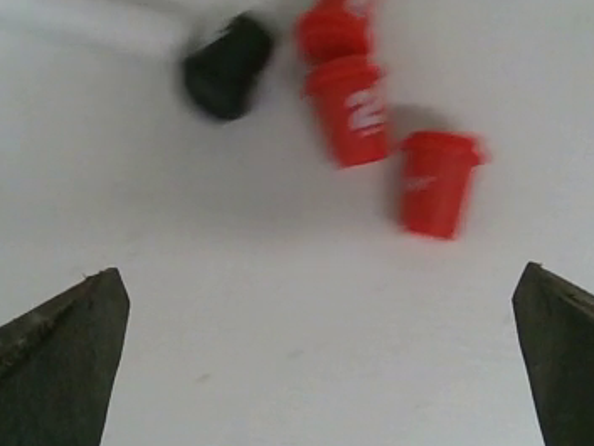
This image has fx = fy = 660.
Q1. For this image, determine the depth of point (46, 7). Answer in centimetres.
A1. It's roughly 29.2 centimetres from the lens.

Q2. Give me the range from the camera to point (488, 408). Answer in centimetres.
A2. It's 27.8 centimetres away.

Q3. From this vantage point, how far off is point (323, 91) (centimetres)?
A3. Around 27.6 centimetres.

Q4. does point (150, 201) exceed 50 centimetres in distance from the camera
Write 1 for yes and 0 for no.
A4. 0

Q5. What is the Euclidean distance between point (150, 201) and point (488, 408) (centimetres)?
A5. 16.8 centimetres

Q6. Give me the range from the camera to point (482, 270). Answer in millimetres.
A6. Around 289 millimetres.

